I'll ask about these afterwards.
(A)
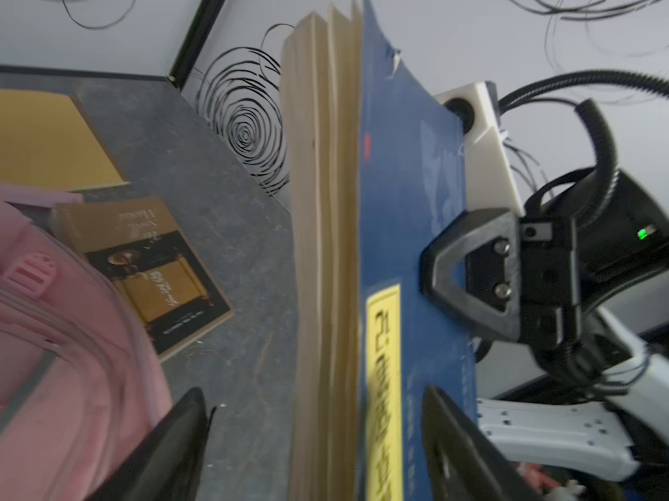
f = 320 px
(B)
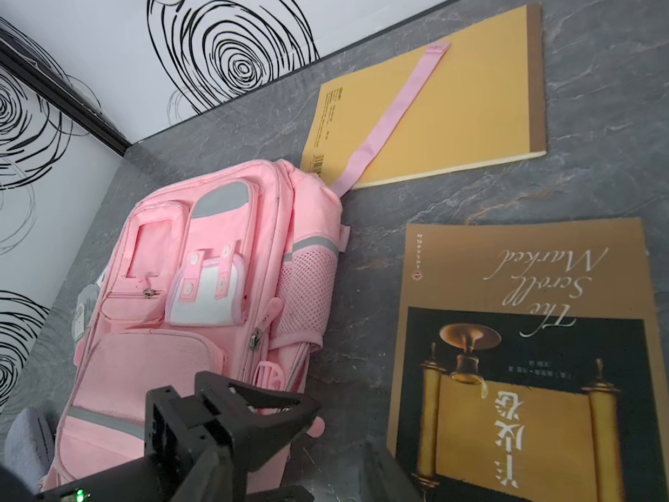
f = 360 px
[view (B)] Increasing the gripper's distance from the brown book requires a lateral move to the left.
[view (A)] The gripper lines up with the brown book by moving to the left.
